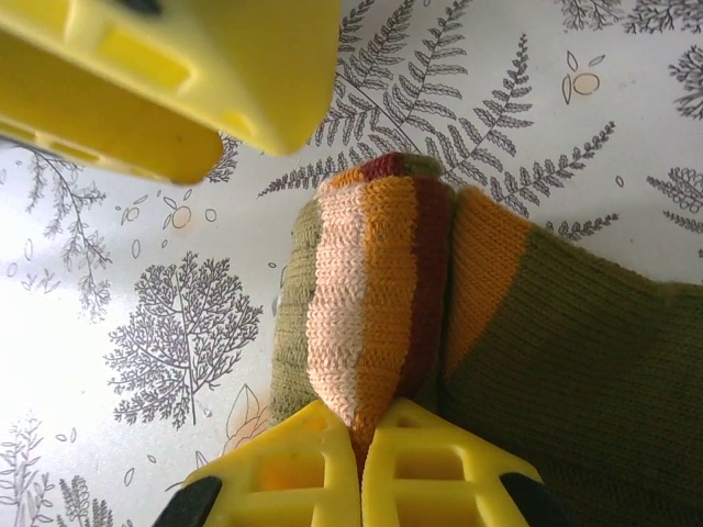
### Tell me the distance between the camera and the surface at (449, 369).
98 millimeters

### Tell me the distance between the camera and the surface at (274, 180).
154 millimeters

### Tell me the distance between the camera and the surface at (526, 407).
96 millimeters

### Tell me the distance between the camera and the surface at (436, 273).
87 millimeters

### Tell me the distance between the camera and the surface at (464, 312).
96 millimeters

